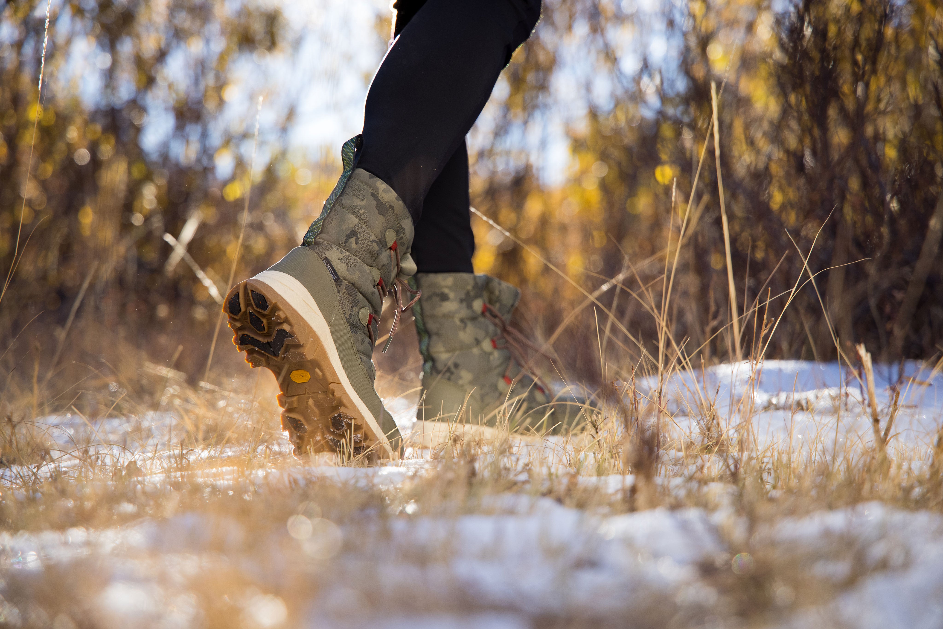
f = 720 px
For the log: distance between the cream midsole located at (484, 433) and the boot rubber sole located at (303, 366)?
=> about 26cm
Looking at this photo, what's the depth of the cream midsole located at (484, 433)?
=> about 94cm
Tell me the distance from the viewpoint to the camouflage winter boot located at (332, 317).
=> about 82cm
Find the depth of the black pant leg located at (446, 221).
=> about 106cm
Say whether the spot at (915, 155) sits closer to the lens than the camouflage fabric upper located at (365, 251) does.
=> no
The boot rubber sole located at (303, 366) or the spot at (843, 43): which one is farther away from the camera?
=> the spot at (843, 43)
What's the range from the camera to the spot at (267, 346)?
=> about 80cm
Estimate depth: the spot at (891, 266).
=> about 134cm
